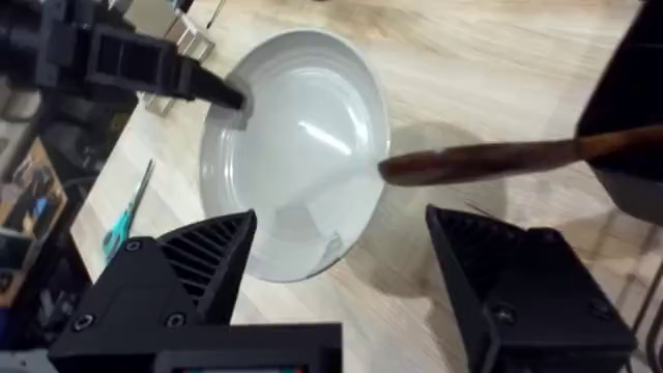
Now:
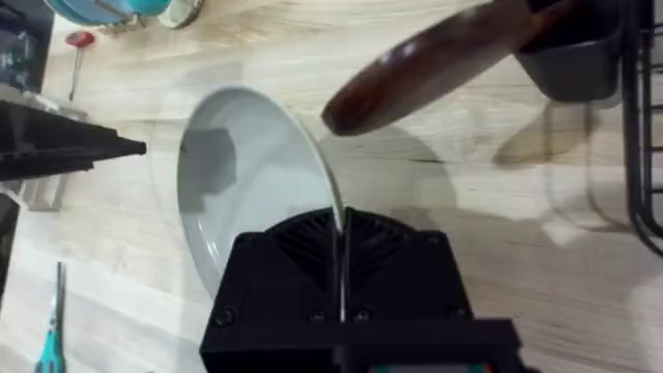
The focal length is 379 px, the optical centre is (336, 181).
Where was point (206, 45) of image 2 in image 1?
[333, 24]
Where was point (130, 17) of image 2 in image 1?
out of view
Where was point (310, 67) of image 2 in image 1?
[412, 81]
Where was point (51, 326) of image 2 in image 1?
[128, 208]
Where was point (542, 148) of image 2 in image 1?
[591, 245]
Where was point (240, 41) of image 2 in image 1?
[362, 33]
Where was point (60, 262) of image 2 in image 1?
[152, 160]
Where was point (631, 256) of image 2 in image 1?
out of view
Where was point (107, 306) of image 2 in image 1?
[173, 210]
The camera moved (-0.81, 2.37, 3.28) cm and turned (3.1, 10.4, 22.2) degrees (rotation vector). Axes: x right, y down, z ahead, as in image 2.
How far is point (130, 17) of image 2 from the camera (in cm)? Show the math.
Match in image 1: out of view, so can't triangulate
Estimated depth: about 58.5 cm
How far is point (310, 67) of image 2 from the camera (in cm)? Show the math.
Match in image 1: (412, 81)
Lens distortion: small
Corrected for the turn = (412, 81) rotated by (-3.1, -10.4, -22.2) degrees = (305, 95)
Disparity in y = 95 - 67 = 28 px
Pixels from centre = 95 - 181 = -86 px
Depth = (focal length * move down - pixels from centre * move ahead) / disparity = (379 * 2.37 - (-86) * 3.28) / 28 = (898.23 - (-282.08)) / 28 = 1180.31 / 28 = 42.2 cm
